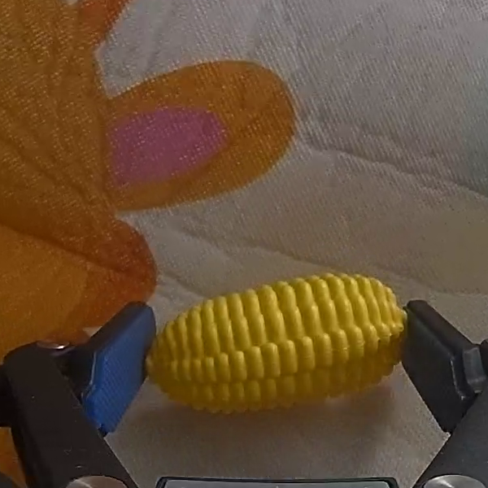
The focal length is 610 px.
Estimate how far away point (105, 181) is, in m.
0.187
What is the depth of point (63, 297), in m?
0.182
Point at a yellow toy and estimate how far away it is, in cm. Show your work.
Position in the image: (320, 336)
Edges: (263, 286), (288, 405)
Span in the image = √((288 − 263)² + (405 − 286)²) = 122 px
Physical span ≈ 2.8 cm
Distance from the camera = focal length × physical span ÷ span in the image = 610 × 2.8 ÷ 122 = 14.0 cm
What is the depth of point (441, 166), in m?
0.199
